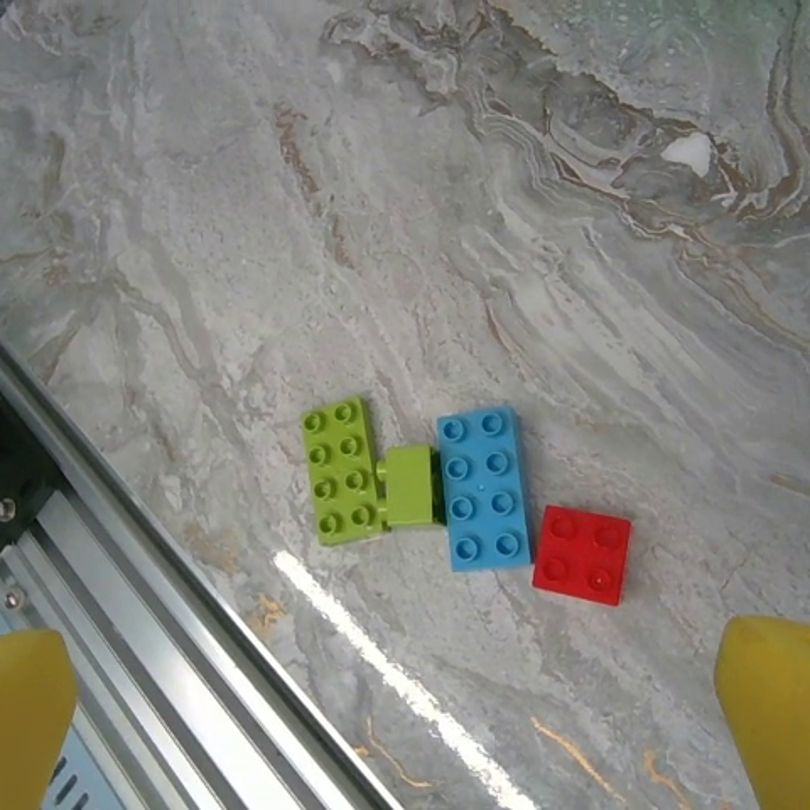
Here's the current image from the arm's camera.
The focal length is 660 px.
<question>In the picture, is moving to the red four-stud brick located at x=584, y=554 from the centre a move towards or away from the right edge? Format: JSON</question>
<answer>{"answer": "towards"}</answer>
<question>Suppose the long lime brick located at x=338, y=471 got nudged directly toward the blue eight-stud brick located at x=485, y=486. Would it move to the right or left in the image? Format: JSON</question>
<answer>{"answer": "right"}</answer>
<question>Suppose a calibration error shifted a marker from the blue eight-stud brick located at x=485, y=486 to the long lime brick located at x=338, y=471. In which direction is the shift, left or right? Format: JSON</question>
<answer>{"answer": "left"}</answer>
